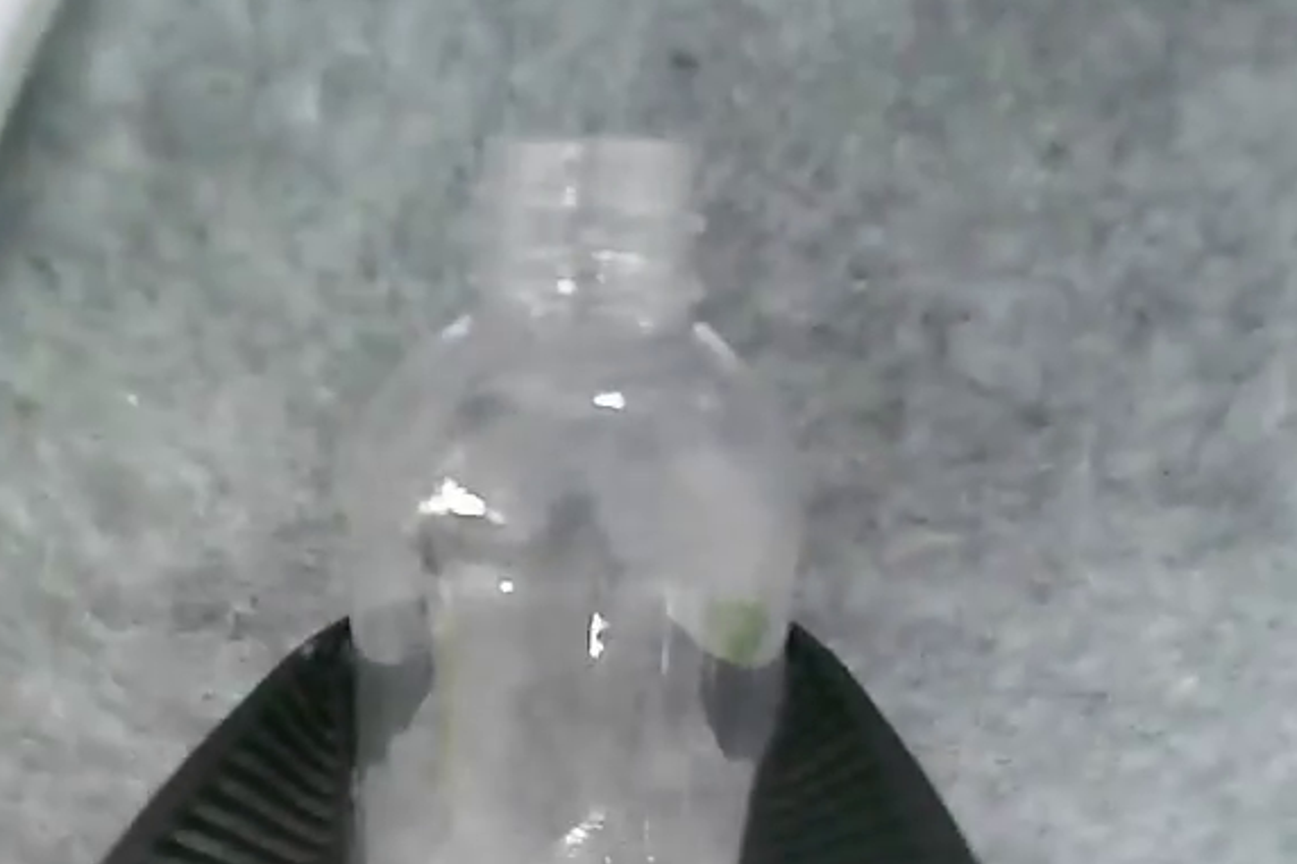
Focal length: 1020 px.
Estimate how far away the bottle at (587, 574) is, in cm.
11.8
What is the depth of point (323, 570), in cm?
12.5
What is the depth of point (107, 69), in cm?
10.6
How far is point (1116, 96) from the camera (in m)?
0.109
